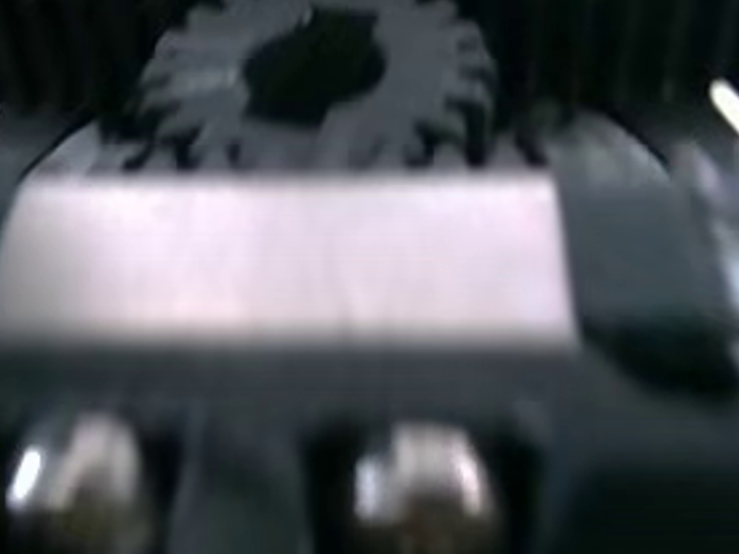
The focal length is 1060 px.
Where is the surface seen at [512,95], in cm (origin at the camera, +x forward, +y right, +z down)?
(8.5, 1.1, -1.4)

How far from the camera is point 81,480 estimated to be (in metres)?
0.047

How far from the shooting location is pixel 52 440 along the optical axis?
0.047 meters

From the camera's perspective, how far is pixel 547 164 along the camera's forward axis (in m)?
0.077

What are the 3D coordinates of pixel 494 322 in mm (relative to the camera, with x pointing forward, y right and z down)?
(47, 5, 2)

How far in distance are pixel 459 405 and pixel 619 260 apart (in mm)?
10

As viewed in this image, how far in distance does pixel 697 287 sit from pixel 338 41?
0.034 metres

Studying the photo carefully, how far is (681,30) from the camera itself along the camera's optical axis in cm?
8.3

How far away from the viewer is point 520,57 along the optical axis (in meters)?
0.084

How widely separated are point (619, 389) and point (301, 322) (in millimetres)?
14

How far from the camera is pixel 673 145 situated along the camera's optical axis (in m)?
0.080

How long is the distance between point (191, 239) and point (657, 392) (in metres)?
0.023

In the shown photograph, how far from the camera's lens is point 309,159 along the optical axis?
0.209ft

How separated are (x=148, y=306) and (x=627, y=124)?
47 millimetres

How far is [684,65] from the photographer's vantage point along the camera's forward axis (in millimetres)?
85

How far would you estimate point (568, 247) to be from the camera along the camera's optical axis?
50 millimetres

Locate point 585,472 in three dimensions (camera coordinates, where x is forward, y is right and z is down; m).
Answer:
(0.044, 0.009, 0.008)
